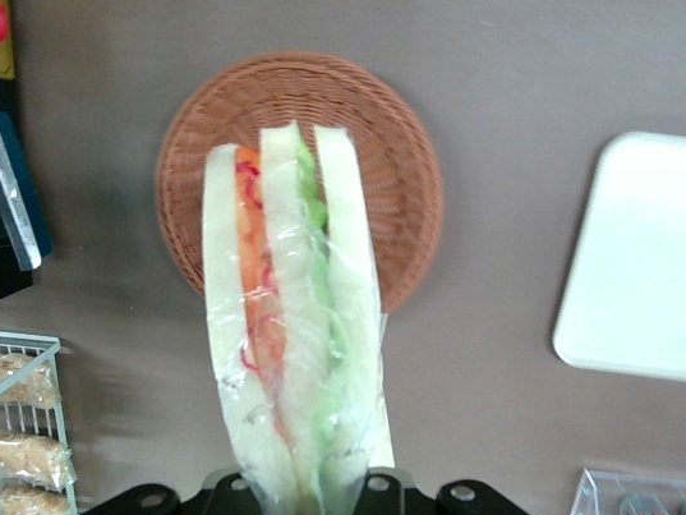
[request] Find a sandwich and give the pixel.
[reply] (286, 353)
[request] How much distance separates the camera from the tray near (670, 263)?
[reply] roughly 0.533 meters
